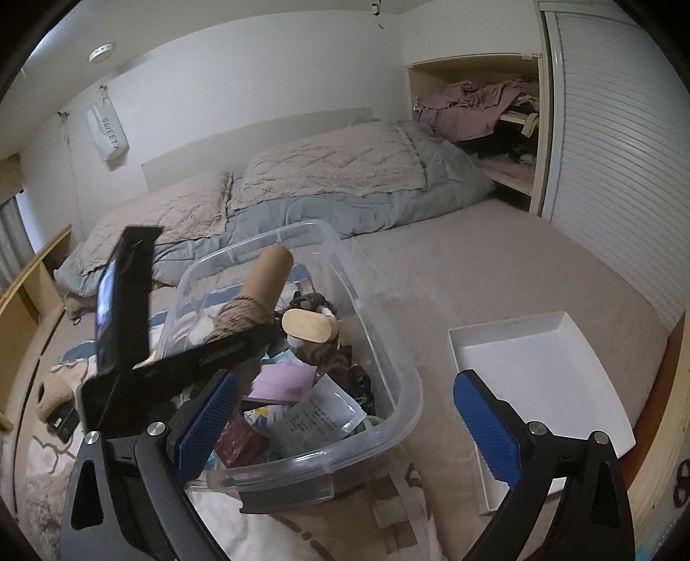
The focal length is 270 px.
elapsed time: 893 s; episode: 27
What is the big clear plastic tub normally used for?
Storing and carrying things
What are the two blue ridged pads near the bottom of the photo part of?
The gripper's fingers
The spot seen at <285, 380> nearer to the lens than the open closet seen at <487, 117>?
yes
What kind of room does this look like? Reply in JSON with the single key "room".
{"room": "bedroom"}
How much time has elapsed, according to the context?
893 s
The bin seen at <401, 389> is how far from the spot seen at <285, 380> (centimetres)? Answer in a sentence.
I get 17.8cm.
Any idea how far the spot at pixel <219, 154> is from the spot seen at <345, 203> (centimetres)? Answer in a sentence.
They're about 68.3cm apart.
